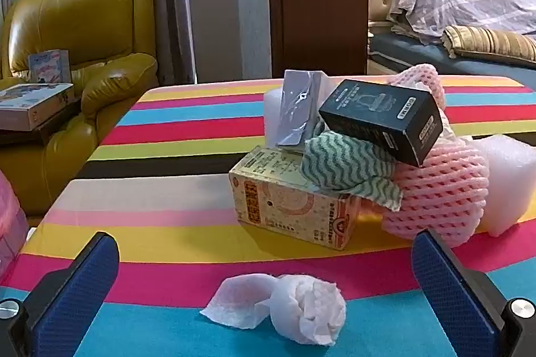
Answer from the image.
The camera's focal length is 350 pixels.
> Moving the yellow armchair @ (100, 19) toward the tissue @ (306, 309): is that a move to the left or to the right in this view?
right
> Is the green wavy cloth @ (341, 163) positioned on the right or on the left of the yellow armchair @ (100, 19), as seen in the image?
right
> Picture-wise, does getting the yellow armchair @ (100, 19) to the black box @ (401, 119) require moving it down or up?
down
> quick one: does the black box @ (401, 119) move right or left to get to the tissue @ (306, 309)?
left
> Which way does the yellow armchair @ (100, 19) need to move relative to the camera to reach the green wavy cloth @ (341, 163), farther or closer?
closer
> Is the width of the green wavy cloth @ (341, 163) larger than 0.7in?
yes
